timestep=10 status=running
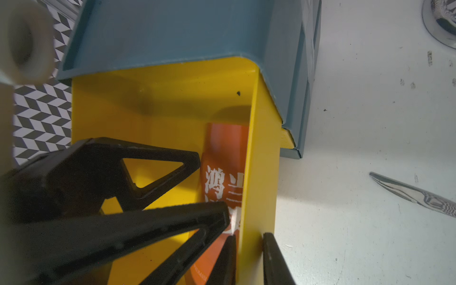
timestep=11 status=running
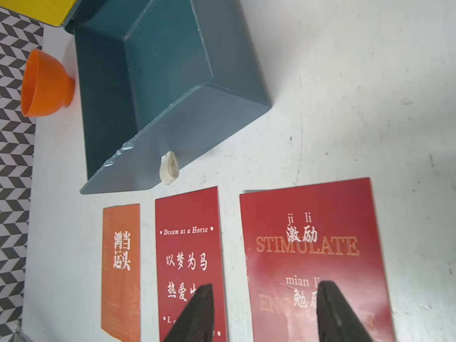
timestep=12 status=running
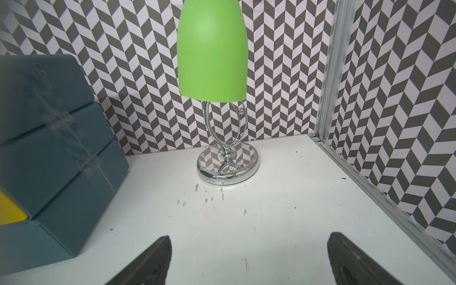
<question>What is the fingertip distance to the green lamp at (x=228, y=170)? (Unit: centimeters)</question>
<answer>Distance from the claw tips to the green lamp at (x=228, y=170) is estimated at 24.5 centimetres.</answer>
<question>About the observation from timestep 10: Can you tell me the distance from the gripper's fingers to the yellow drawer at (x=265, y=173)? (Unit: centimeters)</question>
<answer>The distance separating the yellow drawer at (x=265, y=173) from the fingertips is 3.9 centimetres.</answer>
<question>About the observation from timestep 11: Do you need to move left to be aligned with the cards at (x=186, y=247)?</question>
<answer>yes</answer>
